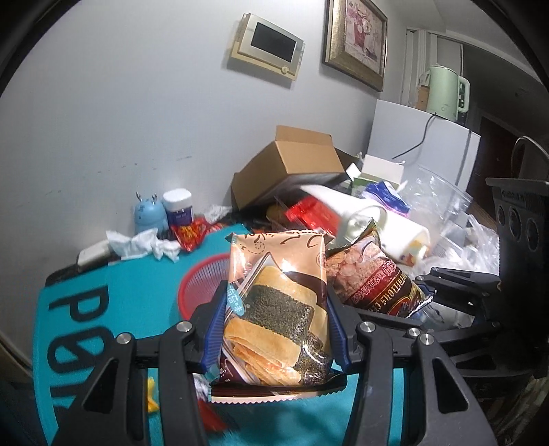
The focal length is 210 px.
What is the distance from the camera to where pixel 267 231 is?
550 mm

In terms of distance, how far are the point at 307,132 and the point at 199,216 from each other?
351 mm

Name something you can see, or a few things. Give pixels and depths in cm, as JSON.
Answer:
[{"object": "peach rice-cracker packet", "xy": [275, 305], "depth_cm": 10.0}]

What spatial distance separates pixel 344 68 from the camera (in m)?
0.593

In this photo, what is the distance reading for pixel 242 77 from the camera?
45.0cm

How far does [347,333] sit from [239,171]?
58.8 cm

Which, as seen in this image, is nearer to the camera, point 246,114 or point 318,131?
point 246,114

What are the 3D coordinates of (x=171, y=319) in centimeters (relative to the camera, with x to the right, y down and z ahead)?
(-17.0, 14.7, 30.2)

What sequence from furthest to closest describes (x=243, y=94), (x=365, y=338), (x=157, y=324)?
1. (x=243, y=94)
2. (x=157, y=324)
3. (x=365, y=338)

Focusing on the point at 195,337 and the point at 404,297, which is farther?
the point at 404,297

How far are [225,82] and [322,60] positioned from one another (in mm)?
403

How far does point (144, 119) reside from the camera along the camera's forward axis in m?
0.360

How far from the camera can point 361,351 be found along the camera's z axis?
0.219 feet

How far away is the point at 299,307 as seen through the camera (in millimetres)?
99

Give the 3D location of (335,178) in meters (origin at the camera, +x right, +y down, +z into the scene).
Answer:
(0.182, -0.158, 0.587)

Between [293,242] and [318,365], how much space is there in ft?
0.221

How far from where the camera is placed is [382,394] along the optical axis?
4.2 cm

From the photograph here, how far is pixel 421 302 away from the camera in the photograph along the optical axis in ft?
0.379
